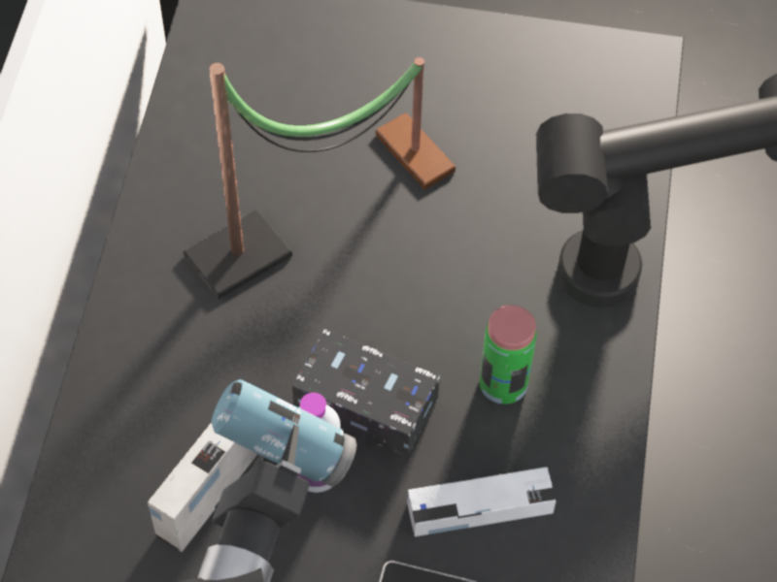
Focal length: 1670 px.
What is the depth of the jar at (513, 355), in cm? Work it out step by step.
True size ≈ 6.2 cm
Edges: (482, 350), (532, 358)
Size in the image = √((532 - 482)² + (358 - 350)²) = 51 px
Depth = focal length · true size / size in the image = 1670 · 6.2 / 51 = 203.0 cm
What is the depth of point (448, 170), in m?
2.315
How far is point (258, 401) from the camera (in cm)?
180.4
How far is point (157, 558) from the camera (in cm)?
202.0
